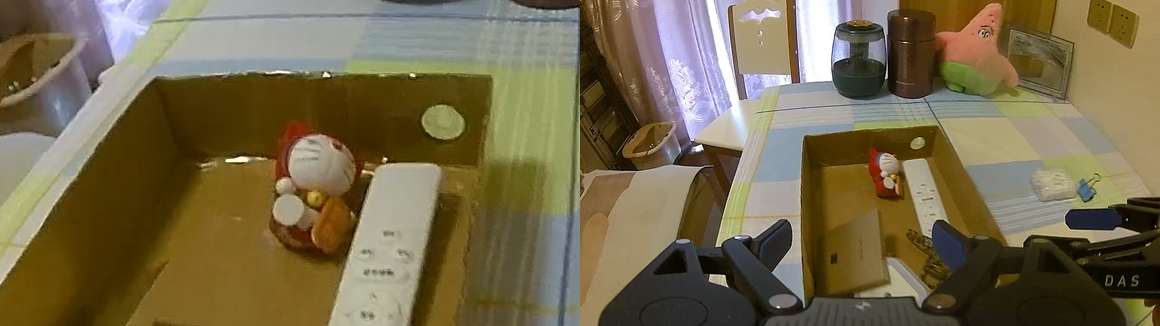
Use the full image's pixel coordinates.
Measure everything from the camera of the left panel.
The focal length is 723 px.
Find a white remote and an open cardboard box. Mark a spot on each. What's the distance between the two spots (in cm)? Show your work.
White remote: at (380, 283), depth ~ 35.1 cm
Open cardboard box: at (60, 240), depth ~ 35.5 cm
Offset in the image plane ~ 16.8 cm
Depth offset = 35.5 - 35.1 = 0.4 cm
Distance = sqrt(offset in the image plane**2 + depth offset**2) = sqrt(16.8**2 + 0.4**2) = 16.8 cm
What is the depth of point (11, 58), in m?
1.870
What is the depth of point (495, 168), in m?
0.426
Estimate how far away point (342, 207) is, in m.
0.387
